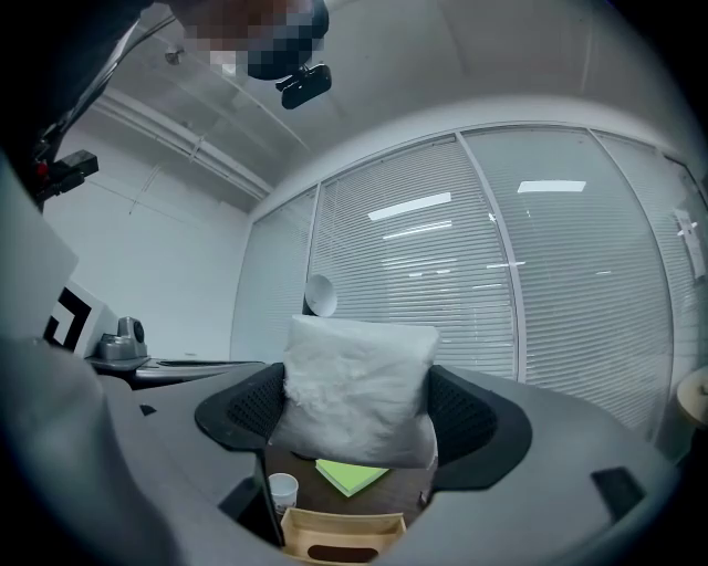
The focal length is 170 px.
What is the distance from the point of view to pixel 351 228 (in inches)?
38.19

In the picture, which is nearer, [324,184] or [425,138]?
[425,138]

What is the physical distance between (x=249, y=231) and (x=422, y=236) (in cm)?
185.7

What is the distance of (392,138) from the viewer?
0.97m

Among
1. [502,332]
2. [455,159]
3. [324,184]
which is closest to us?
[502,332]

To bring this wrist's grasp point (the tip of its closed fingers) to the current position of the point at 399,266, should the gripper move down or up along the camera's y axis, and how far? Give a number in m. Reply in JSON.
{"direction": "up", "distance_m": 0.135}

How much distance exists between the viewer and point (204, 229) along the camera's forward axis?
1393 millimetres

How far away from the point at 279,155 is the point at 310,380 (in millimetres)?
2617

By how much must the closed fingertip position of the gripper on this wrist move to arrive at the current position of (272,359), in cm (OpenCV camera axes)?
(-56.5, 47.6, 93.6)

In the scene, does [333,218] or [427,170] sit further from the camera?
[333,218]

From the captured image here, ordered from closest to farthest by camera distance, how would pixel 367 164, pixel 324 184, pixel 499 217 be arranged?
pixel 499 217 → pixel 367 164 → pixel 324 184

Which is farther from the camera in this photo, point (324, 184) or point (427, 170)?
point (324, 184)

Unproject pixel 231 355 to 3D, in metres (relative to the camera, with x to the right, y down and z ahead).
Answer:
(-1.216, 0.705, 1.363)

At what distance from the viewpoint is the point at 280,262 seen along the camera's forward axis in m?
1.24

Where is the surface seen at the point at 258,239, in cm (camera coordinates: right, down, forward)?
(-98.8, -46.4, 154.8)

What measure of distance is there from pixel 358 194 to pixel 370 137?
61.5 centimetres

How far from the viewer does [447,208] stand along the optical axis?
700mm

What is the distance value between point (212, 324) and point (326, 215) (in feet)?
5.01

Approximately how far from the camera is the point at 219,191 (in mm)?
1548

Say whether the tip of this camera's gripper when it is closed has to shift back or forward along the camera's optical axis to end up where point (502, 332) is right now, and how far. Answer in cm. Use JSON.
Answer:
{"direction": "forward", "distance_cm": 37.9}

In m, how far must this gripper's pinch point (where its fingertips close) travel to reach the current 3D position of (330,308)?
0.47

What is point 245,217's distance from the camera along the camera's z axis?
1797mm

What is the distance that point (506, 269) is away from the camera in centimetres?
52.1

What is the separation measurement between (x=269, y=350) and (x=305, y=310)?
80.9 cm

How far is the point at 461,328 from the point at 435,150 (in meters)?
1.02

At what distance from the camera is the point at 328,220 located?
109.4 centimetres

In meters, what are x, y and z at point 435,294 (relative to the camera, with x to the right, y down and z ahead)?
(0.336, 0.043, 0.653)
